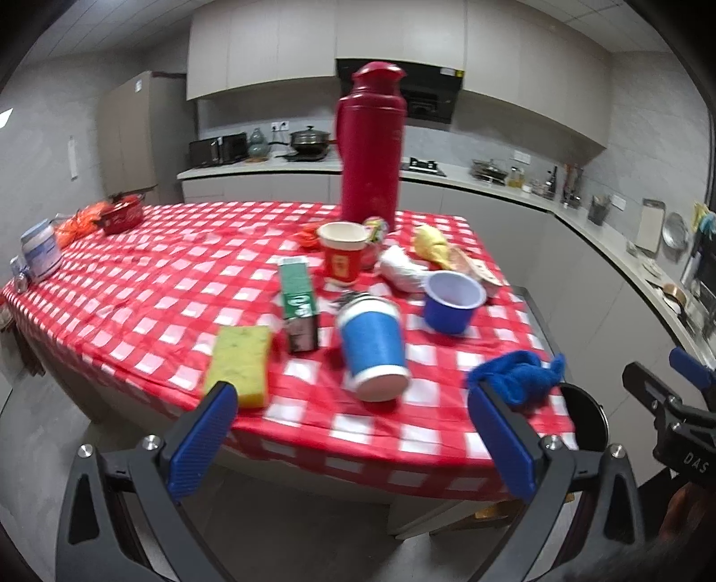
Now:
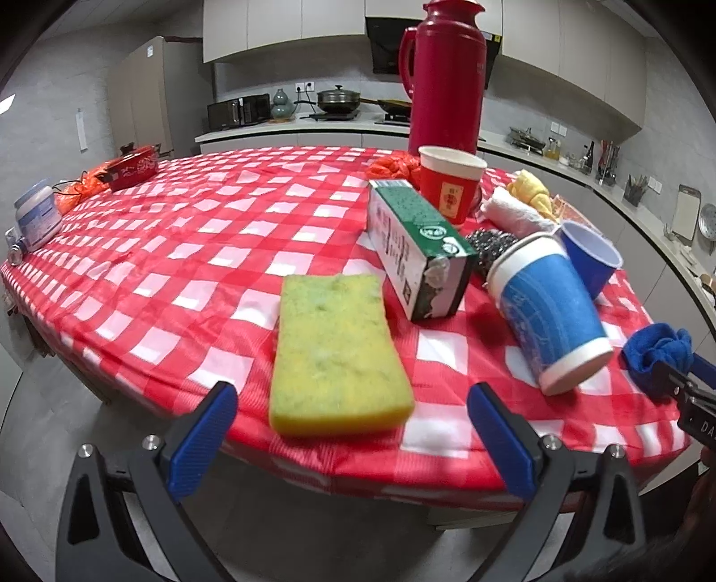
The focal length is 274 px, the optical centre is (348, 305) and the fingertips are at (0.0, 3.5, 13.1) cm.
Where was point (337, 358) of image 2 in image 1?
[234, 370]
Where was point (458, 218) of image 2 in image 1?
[350, 277]
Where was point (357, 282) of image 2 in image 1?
[256, 331]
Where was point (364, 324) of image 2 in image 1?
[253, 354]
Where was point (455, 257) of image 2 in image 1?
[302, 317]
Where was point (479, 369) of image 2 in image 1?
[320, 382]
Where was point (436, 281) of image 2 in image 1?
[295, 331]
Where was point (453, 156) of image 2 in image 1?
[343, 232]
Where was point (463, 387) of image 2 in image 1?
[306, 390]
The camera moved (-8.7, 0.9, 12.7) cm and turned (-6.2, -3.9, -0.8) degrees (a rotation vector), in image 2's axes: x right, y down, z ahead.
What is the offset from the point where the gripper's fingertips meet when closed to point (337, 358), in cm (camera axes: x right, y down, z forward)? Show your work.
Match in image 1: (234, 370)
Lens distortion: too large to triangulate
Depth ≈ 12.7 cm
Right of the camera = (x - centre x) * depth / focal length = (337 - 348) * 12.7 / 274 = -0.5 cm
Down from the camera = (y - centre y) * depth / focal length = (358 - 305) * 12.7 / 274 = 2.5 cm
Offset = (right, down, depth) - fingertips = (-0.5, 2.5, 12.7) - (0.0, 3.5, 13.1) = (-0.5, -1.0, -0.4) cm
Would the fingertips close on that exact spot? maybe
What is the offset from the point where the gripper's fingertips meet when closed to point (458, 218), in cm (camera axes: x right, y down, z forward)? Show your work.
Match in image 1: (350, 277)
Lens distortion: too large to triangulate
Depth ≈ 26.2 cm
Right of the camera ≈ 11.6 cm
Down from the camera ≈ -9.2 cm
Offset = (right, down, depth) - fingertips = (11.6, -9.2, 26.2) - (0.0, 3.5, 13.1) = (11.6, -12.7, 13.1) cm
Would the fingertips close on that exact spot? no
